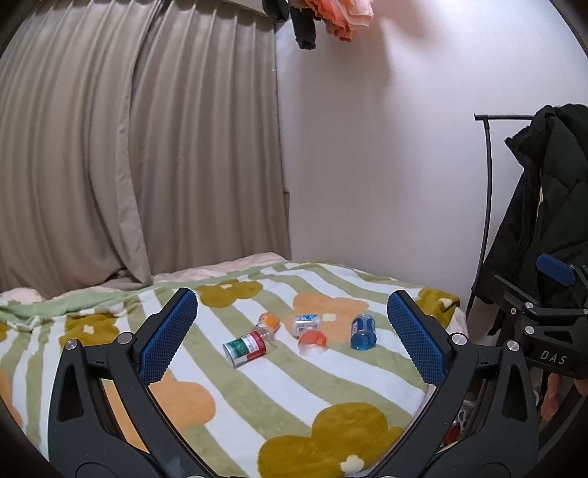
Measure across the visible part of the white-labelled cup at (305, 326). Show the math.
Actual size ≈ 7.1 cm
Edges: (291, 327), (319, 326)
Size in pixels = sqrt((319 - 291)^2 + (327 - 326)^2) = 28 px
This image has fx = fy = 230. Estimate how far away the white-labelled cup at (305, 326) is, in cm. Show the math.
Depth = focal length * actual size / size in pixels = 230 * 7.1 / 28 = 58.3 cm
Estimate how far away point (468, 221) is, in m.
0.69
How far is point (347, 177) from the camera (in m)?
1.10
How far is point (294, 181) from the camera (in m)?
1.37
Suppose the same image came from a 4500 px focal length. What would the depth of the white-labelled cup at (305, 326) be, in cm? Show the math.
Depth = focal length * actual size / size in pixels = 4500 * 7.1 / 28 = 1141.1 cm
